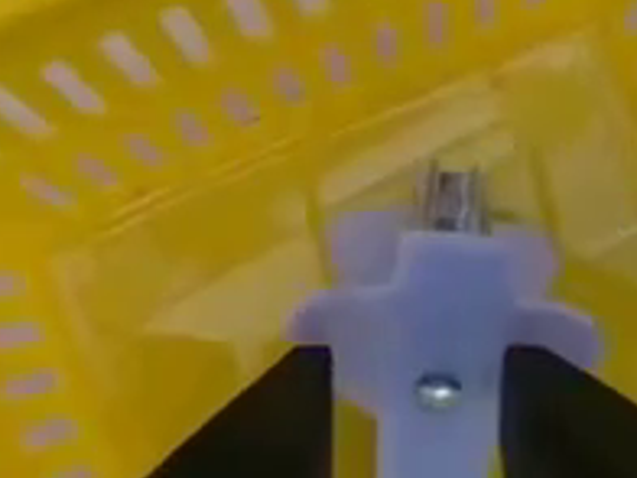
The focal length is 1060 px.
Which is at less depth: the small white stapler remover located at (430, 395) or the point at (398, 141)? Of the small white stapler remover located at (430, 395) and the point at (398, 141), the lower depth value goes to the small white stapler remover located at (430, 395).
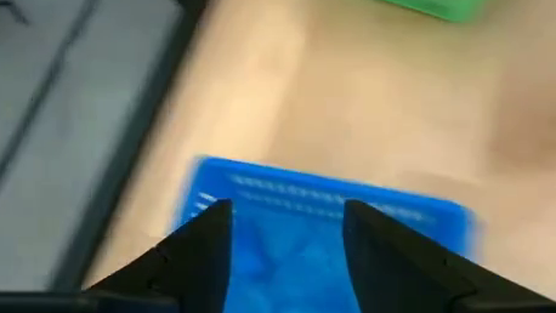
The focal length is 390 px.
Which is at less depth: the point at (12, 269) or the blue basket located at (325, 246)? Of the point at (12, 269) and the blue basket located at (325, 246), the lower depth value goes to the blue basket located at (325, 246).
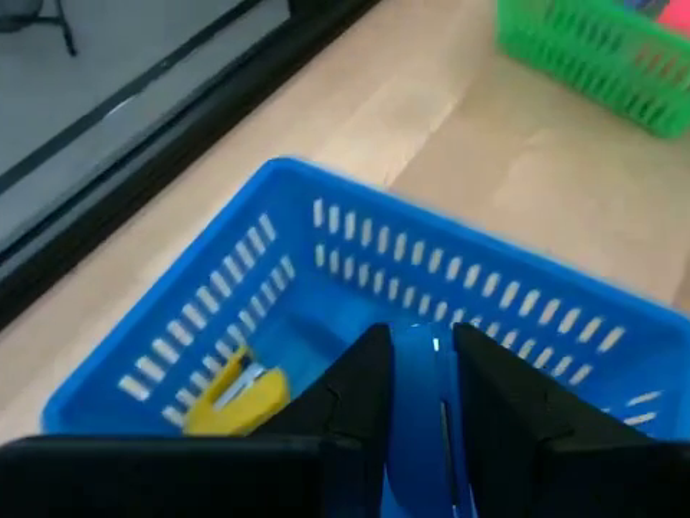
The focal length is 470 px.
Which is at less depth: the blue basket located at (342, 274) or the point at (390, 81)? Of the blue basket located at (342, 274) and the point at (390, 81), the lower depth value goes to the blue basket located at (342, 274).
